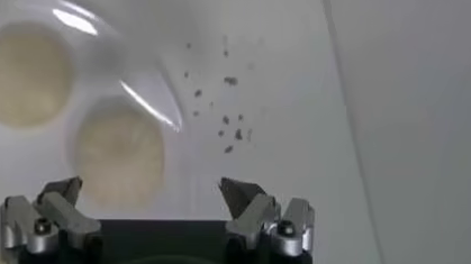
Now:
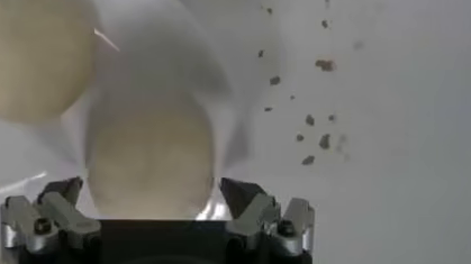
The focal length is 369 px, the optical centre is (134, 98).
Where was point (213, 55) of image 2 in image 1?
[154, 75]
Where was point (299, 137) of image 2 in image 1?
[220, 133]
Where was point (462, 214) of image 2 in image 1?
[337, 180]
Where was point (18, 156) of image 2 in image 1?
[16, 158]
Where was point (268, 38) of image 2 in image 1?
[190, 64]
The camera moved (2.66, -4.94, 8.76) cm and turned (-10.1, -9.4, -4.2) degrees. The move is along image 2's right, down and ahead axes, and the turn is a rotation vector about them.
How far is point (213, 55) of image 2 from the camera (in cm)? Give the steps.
Match in image 1: (154, 75)
Lens distortion: small
Without the rotation = (154, 75) rotated by (10.1, 9.4, 4.2) degrees = (222, 11)
Disparity in y = 11 - 55 = -44 px
Pixels from centre = 11 - 98 = -87 px
Depth = (focal length * move down - pixels from centre * move ahead) / disparity = (369 * (-4.94) - (-87) * 8.76) / (-44) = (-1822.86 - (-762.12)) / (-44) = -1060.74 / (-44) = 24.1 cm
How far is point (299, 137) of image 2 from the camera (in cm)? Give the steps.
Match in image 1: (220, 133)
Lens distortion: small
Without the rotation = (220, 133) rotated by (10.1, 9.4, 4.2) degrees = (286, 77)
Disparity in y = 77 - 137 = -60 px
Pixels from centre = 77 - 98 = -21 px
Depth = (focal length * move down - pixels from centre * move ahead) / disparity = (369 * (-4.94) - (-21) * 8.76) / (-60) = (-1822.86 - (-183.96)) / (-60) = -1638.9 / (-60) = 27.3 cm
